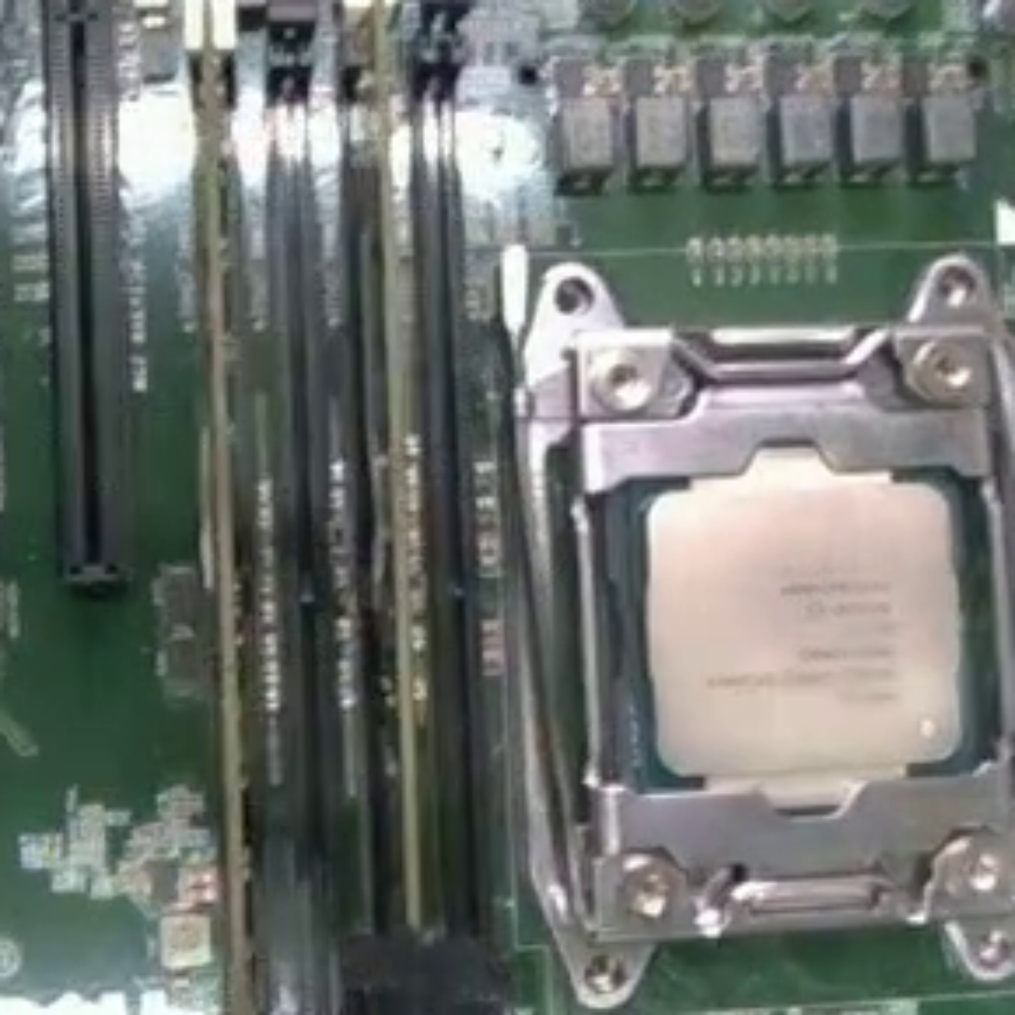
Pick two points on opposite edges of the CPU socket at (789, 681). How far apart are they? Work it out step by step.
Actual span ≈ 8.3 cm
Endpoints: (774, 326), (800, 928)
Apparent span = √((800 − 774)² + (928 − 326)²) = 603 px
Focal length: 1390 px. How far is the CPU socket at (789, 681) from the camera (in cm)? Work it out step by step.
Distance = focal length × actual span / apparent span = 1390 × 8.3 / 603 = 19.1 cm
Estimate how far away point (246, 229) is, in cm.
19.3
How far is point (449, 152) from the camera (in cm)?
19.4
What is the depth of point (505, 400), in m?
0.195
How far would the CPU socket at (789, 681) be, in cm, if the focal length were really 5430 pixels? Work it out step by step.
Distance = focal length × actual span / apparent span = 5430 × 8.3 / 603 = 74.7 cm
